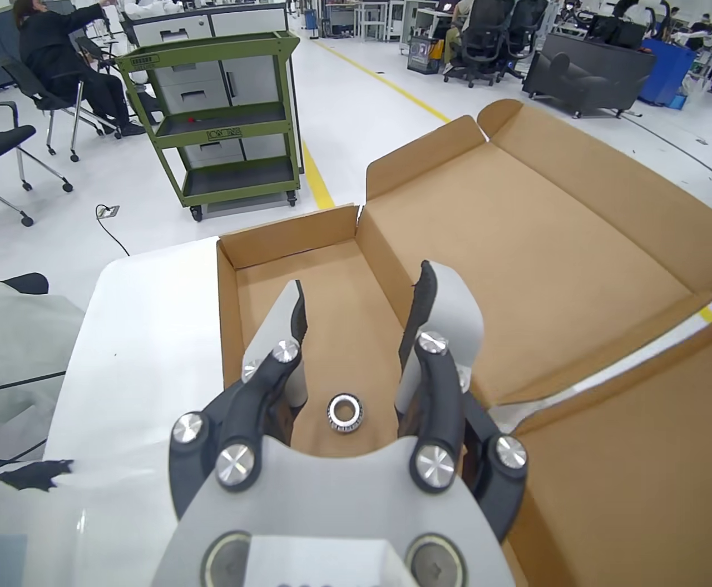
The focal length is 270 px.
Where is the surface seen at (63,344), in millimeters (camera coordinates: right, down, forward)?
(-527, 116, 447)

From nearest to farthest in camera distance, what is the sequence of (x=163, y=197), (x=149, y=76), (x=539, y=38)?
(x=149, y=76) → (x=163, y=197) → (x=539, y=38)

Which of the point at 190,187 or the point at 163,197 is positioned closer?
the point at 190,187

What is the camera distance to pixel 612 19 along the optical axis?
2.04 metres

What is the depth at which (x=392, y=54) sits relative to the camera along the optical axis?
3.78 meters

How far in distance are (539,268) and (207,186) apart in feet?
5.09

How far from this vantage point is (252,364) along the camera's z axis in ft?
0.28

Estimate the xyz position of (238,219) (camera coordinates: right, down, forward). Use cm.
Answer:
(-59.0, -32.4, 138.2)

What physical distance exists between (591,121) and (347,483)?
3732mm

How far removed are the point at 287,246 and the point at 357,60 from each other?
4222mm

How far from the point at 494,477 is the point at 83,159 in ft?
9.62

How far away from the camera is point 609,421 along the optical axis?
0.526 ft

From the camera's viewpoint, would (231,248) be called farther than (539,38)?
No

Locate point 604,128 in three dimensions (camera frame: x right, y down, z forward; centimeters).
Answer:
(243.7, -147.2, 234.4)

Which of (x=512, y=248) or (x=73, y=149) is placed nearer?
(x=512, y=248)

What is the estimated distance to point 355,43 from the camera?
4.28 meters

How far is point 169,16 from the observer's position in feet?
3.41

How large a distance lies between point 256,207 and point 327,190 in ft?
1.32

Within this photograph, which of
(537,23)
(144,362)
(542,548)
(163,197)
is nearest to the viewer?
(542,548)

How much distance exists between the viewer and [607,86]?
2144mm

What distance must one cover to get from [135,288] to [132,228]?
1276 millimetres

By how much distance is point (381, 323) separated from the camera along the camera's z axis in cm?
33.8

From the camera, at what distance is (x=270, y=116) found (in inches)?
48.08
